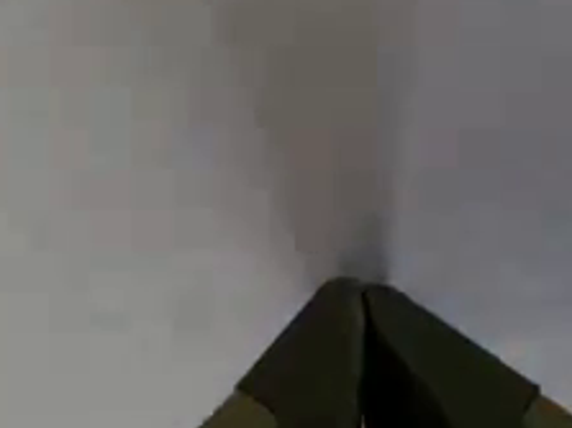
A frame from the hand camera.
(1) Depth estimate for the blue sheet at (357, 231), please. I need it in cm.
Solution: 10.8 centimeters
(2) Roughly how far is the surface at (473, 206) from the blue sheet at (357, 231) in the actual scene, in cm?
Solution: 1.5 centimeters
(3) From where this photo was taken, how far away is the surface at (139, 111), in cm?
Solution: 10.6 centimeters
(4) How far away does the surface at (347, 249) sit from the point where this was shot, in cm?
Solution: 10.9 centimeters
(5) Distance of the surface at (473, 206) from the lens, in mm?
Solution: 104 millimeters
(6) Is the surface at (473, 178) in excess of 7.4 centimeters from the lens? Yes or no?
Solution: yes
